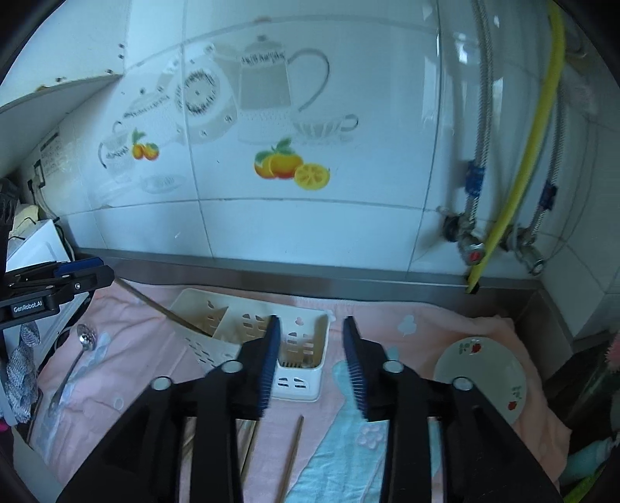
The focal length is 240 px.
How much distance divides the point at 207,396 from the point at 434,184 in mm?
321

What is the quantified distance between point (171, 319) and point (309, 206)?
0.231 meters

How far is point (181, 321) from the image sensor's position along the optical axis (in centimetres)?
25.0

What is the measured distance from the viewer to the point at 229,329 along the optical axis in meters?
0.285

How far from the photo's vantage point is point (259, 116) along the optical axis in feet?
0.819

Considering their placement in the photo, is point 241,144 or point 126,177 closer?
point 241,144

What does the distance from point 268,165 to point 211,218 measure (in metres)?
0.130

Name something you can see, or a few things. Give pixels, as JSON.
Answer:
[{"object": "metal spoon", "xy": [86, 338]}, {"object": "yellow hose", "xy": [524, 173]}]

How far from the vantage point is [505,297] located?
1.081 feet

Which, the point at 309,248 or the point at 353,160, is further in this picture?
the point at 309,248

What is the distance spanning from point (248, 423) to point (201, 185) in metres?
0.350

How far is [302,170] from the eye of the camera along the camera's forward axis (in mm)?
288

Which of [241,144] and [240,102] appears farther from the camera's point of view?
[241,144]

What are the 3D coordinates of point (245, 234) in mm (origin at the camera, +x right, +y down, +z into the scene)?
(-98, -45, 359)

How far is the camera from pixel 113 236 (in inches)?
15.91

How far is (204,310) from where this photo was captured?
0.302m

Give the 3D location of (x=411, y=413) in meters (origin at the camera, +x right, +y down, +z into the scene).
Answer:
(0.030, 0.045, 0.056)

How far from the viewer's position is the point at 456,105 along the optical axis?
0.201 metres
